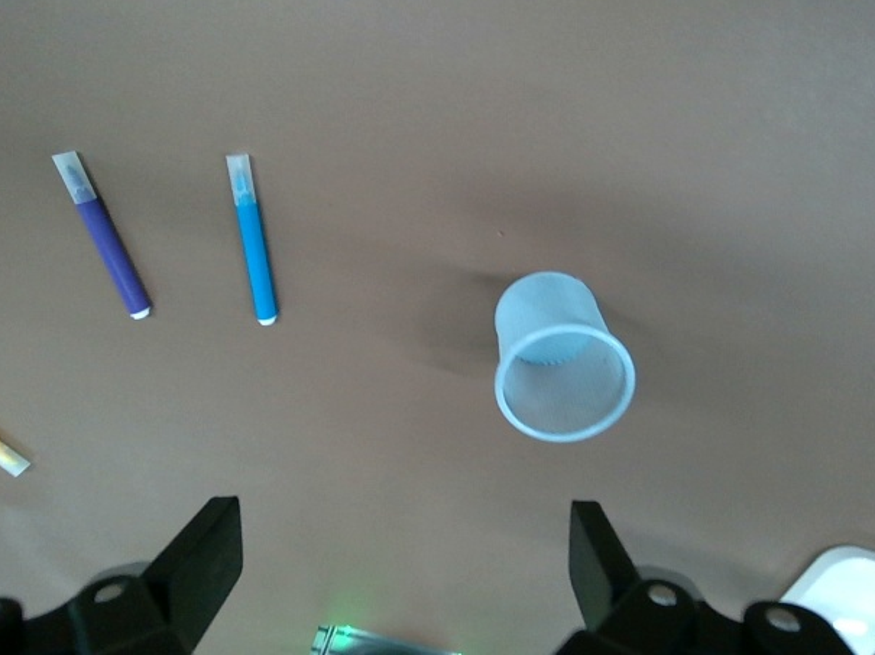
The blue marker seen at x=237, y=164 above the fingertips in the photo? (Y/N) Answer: Y.
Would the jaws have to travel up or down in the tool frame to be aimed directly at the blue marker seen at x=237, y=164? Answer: Up.
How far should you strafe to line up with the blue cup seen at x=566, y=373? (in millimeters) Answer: Right: 107 millimeters.
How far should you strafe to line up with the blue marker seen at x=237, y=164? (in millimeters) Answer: Left: 137 millimeters.
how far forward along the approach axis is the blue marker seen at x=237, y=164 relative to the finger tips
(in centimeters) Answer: 25.3 centimeters.
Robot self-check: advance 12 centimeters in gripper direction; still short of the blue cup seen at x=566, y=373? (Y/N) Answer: Y.
